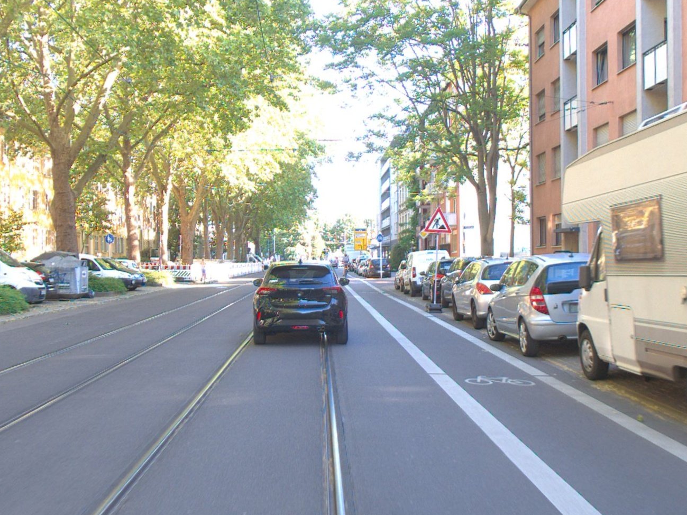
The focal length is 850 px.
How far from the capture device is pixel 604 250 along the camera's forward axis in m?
10.7

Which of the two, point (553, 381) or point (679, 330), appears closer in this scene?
point (679, 330)

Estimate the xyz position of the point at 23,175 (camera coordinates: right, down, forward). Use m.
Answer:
(-23.99, -5.83, 63.80)

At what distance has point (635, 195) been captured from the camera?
928cm

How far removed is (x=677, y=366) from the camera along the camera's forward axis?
379 inches

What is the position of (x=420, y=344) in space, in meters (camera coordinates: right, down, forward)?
(1.38, 1.49, 15.36)

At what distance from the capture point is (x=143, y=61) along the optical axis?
26.3m

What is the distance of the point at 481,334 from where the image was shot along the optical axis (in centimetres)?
1764

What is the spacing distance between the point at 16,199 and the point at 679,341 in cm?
6057

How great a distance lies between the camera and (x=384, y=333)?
683 inches

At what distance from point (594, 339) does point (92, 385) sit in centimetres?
647

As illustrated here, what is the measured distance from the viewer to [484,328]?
19.0m

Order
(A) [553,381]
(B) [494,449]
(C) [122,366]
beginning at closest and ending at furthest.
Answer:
1. (B) [494,449]
2. (A) [553,381]
3. (C) [122,366]

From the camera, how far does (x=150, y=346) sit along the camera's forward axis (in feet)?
49.0

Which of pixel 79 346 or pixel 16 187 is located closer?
pixel 79 346

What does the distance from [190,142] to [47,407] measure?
52.9 meters

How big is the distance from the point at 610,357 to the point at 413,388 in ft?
8.88

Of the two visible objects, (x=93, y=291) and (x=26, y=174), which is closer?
(x=93, y=291)

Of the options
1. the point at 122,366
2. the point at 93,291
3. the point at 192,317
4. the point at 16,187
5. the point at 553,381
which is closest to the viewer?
the point at 553,381

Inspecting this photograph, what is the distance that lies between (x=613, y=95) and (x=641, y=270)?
77.0 feet

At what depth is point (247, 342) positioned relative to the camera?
1549 centimetres

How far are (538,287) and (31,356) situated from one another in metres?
8.22

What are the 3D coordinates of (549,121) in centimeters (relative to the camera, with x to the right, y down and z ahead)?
(954, -603, 3968)
